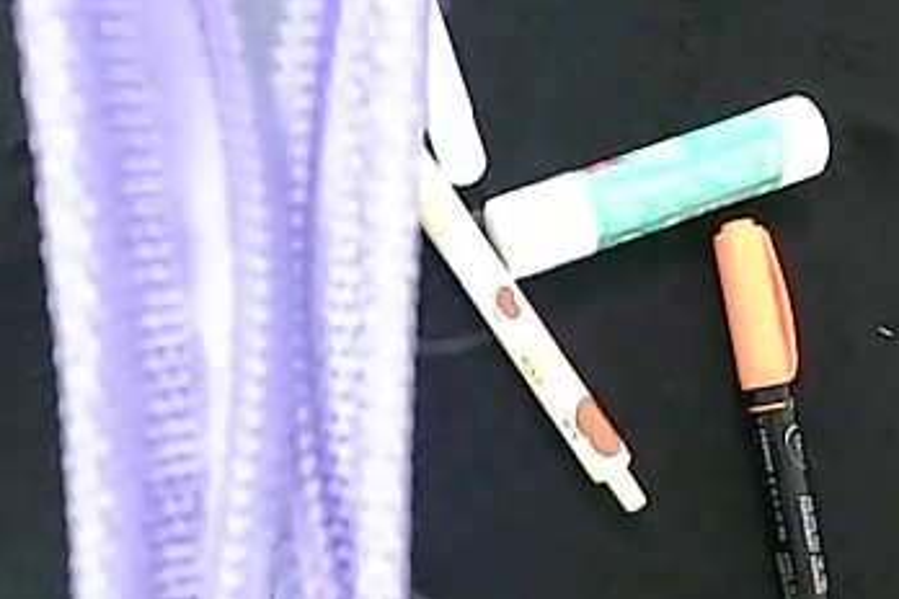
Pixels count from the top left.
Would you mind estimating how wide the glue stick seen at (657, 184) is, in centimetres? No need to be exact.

2 centimetres.

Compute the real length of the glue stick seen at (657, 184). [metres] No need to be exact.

0.08 metres.

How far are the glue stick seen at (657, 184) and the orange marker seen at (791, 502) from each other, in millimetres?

82 millimetres.

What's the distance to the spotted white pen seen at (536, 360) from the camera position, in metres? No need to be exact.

0.27 metres.

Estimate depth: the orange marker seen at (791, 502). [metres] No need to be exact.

0.28 metres.

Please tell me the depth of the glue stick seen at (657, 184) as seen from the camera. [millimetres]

268 millimetres.

